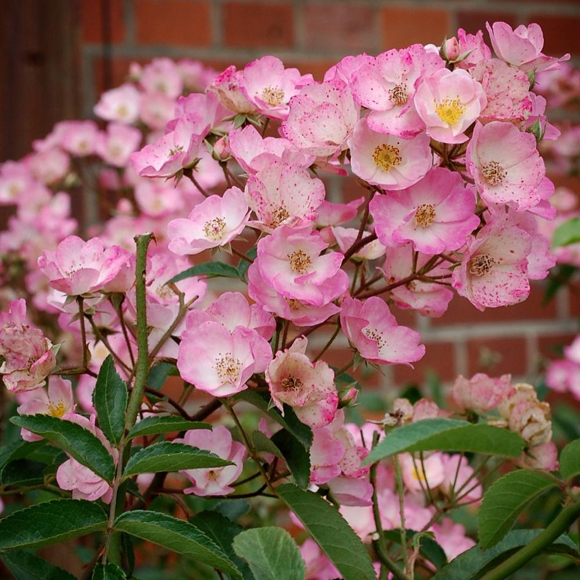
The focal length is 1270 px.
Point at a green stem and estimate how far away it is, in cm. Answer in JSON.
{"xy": [140, 332], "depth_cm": 59.3}
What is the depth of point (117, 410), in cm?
59.2
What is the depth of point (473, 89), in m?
0.587
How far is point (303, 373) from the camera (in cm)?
58.1
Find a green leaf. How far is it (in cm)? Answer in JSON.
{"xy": [448, 439], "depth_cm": 53.7}
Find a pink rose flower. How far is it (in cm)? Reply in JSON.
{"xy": [87, 267], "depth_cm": 64.1}
